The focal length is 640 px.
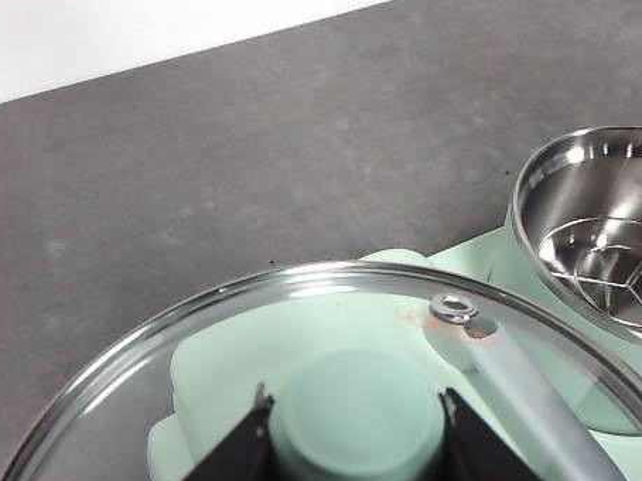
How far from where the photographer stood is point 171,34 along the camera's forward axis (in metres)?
0.65

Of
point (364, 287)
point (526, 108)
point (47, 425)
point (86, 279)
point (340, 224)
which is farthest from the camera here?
point (526, 108)

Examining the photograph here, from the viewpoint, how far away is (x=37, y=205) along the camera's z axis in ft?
1.74

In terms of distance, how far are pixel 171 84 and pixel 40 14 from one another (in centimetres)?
12.2

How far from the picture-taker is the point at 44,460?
0.501 feet

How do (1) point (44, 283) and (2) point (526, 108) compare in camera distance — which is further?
(2) point (526, 108)

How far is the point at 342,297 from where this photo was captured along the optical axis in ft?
0.62

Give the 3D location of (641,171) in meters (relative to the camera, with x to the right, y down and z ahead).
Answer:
(0.193, -0.042, 0.381)

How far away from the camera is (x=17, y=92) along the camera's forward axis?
0.62 meters

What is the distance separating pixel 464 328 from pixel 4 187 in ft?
1.54

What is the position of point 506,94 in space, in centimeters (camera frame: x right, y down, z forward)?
(18.3, -14.4, 62.8)

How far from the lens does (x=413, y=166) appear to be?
0.56 m

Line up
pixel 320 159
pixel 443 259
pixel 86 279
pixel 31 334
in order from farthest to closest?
1. pixel 320 159
2. pixel 86 279
3. pixel 31 334
4. pixel 443 259

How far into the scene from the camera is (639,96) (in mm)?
626

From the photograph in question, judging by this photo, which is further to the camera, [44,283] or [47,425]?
[44,283]

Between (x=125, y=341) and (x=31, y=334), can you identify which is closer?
(x=125, y=341)

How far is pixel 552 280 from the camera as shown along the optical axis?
0.30 m

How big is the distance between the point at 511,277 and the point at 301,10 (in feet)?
1.49

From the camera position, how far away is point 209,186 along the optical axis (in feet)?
1.79

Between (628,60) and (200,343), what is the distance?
0.64 m

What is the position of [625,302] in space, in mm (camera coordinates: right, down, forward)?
(188, 38, 388)

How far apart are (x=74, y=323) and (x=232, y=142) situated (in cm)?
21.2

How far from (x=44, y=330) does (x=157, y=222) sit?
0.12 meters
